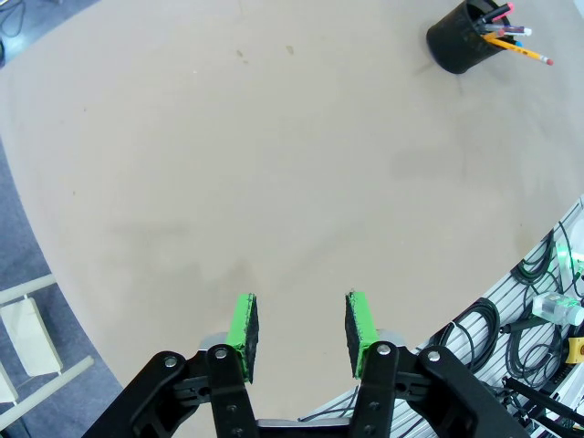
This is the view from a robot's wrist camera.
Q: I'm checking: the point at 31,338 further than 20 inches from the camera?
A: yep
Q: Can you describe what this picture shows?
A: Your black gripper with green-tipped fingers is open over a mostly bare beige table, with a black pen cup near the far edge and coiled cables off to the right.
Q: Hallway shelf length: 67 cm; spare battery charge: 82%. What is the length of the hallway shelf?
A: 67 cm
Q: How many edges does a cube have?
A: Twelve edges
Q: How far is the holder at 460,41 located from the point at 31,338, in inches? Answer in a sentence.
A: The real-world distance between the holder at 460,41 and the point at 31,338 is approximately 57.2 inches.
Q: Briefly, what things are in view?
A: A beige table, a cup of pens and pencils, coiled black cables, a clear bottle, part of some white furniture and your gripper.
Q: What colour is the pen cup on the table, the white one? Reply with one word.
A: Black
